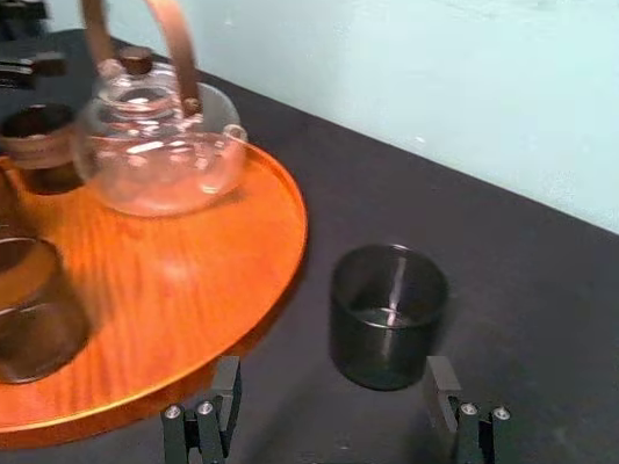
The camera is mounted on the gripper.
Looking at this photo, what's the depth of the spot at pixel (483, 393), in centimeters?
The camera is 25.6 cm from the spot at pixel (483, 393).
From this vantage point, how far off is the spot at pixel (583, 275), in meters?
It's 0.320 m away.
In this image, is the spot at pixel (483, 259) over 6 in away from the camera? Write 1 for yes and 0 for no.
1
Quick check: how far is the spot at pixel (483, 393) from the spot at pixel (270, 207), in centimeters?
~22.3 cm
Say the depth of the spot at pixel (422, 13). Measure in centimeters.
39.3 cm, roughly.
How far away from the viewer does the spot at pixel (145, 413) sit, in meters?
Approximately 0.252 m.
